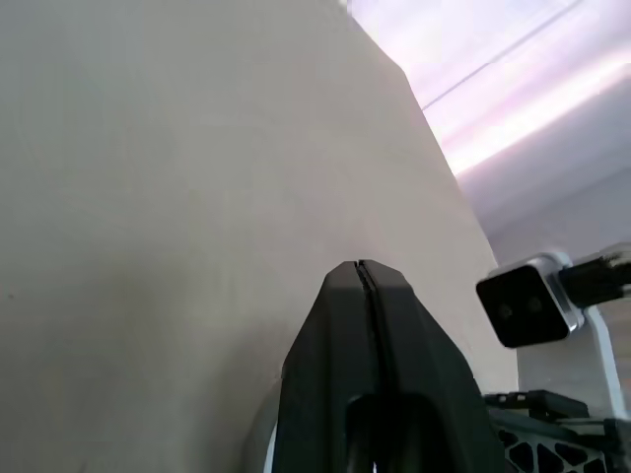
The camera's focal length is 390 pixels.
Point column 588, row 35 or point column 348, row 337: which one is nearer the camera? point column 348, row 337
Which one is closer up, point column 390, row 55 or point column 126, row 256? point column 126, row 256
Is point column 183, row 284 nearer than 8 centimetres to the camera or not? no
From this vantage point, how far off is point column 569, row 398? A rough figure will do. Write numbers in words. seventeen centimetres
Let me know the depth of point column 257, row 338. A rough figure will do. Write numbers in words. sixteen centimetres
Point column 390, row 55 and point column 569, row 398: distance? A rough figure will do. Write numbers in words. eighty-four centimetres
